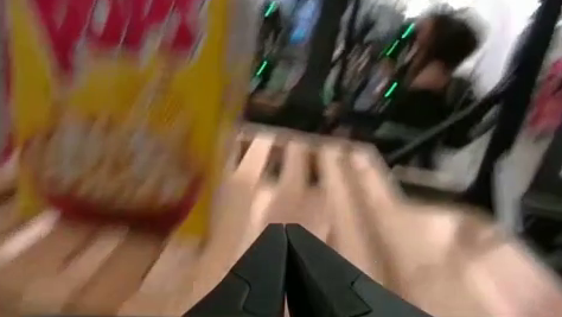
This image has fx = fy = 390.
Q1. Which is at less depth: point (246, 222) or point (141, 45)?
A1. Point (141, 45)

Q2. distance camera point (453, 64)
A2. 2.196 m

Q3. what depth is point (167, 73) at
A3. 0.128 m

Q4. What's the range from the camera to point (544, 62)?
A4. 0.710 m

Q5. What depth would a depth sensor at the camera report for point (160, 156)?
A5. 0.136 m

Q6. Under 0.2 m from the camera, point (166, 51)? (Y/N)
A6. Y

